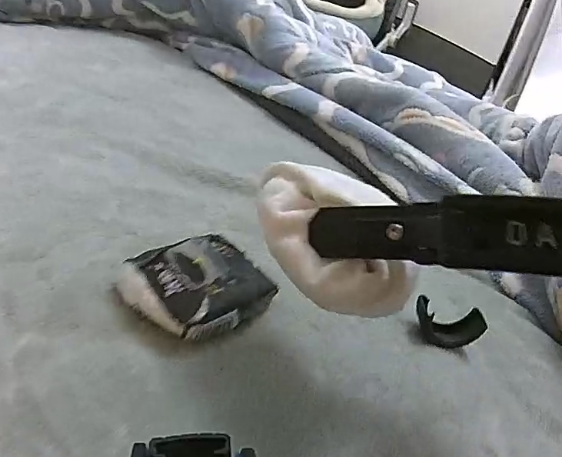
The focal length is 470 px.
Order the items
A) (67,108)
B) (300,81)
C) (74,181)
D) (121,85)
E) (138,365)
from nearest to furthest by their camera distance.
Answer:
(138,365) → (74,181) → (67,108) → (121,85) → (300,81)

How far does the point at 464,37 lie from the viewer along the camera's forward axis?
1898mm

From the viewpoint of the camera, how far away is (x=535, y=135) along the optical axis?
0.492 metres

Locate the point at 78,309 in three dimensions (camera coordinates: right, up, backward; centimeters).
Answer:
(-9.7, -3.7, -21.2)

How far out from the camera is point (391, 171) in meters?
0.486

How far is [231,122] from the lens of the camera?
0.521 metres

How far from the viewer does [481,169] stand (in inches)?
17.98

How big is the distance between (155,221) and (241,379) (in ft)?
0.435

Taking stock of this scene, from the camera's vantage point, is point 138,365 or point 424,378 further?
point 424,378

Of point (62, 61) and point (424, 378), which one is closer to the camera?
point (424, 378)

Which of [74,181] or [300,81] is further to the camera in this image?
[300,81]

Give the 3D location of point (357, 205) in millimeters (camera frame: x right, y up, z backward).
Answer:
(27, 9, -165)

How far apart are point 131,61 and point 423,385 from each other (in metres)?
0.604

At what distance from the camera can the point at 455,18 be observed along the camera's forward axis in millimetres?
1885

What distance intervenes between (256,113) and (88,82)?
0.206 meters

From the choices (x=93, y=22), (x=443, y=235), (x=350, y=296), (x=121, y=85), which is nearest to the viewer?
(x=443, y=235)

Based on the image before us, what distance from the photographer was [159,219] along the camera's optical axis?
0.991 ft

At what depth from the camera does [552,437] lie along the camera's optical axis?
255 mm

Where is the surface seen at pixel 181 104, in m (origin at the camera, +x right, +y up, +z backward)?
(-0.109, 0.147, -0.531)

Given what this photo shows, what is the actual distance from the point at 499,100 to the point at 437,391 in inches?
80.51

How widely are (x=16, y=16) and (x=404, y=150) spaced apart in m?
0.793

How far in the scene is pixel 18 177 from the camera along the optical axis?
0.296 m

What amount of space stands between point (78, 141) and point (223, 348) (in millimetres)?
244
